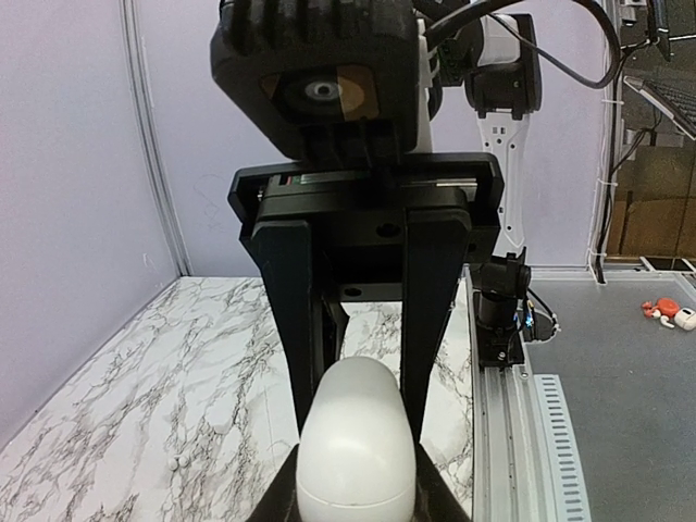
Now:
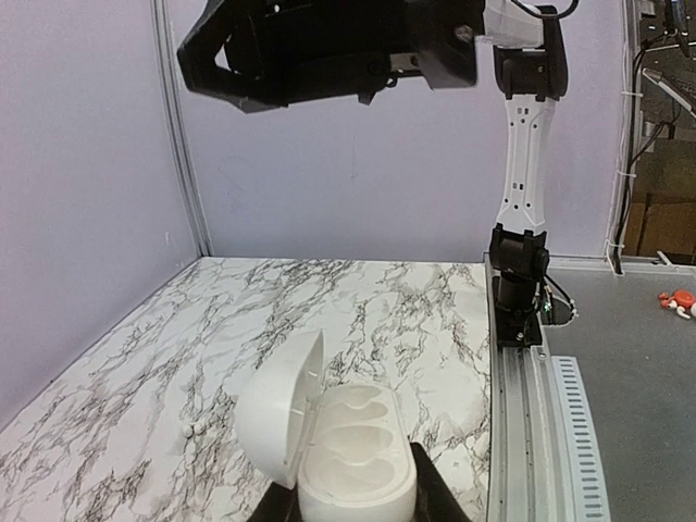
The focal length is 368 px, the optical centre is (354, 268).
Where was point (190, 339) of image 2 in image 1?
[172, 366]
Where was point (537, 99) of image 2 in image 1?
[514, 117]
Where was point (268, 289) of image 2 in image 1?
[247, 311]
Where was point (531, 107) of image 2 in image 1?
[507, 126]
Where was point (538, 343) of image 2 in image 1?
[520, 361]
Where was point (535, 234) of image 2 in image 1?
[517, 255]
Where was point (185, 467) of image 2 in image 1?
[172, 500]
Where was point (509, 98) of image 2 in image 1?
[482, 117]
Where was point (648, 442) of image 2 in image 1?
[632, 460]
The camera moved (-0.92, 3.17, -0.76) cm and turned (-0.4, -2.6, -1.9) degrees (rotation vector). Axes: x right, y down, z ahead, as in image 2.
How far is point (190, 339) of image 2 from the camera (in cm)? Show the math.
In image 1: (172, 366)
Lens distortion: too large to triangulate
Estimated depth ≈ 58.6 cm
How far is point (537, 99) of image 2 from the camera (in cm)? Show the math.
In image 1: (514, 117)
Lens distortion: too large to triangulate
Estimated depth ≈ 39.3 cm
